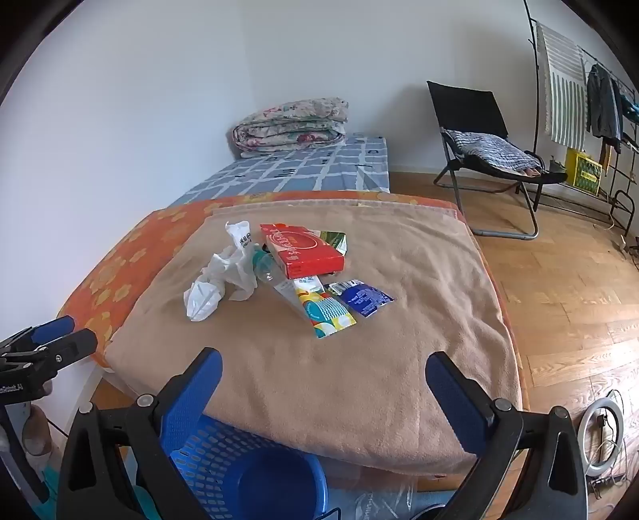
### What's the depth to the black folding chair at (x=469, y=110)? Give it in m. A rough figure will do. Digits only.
1.13

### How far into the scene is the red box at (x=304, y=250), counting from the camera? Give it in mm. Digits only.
311

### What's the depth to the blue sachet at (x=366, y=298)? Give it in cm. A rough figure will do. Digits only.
31

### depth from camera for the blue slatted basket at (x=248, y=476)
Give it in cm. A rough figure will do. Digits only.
40

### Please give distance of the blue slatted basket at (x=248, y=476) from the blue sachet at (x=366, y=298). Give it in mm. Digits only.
486

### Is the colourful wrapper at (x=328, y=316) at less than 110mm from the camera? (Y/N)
N.

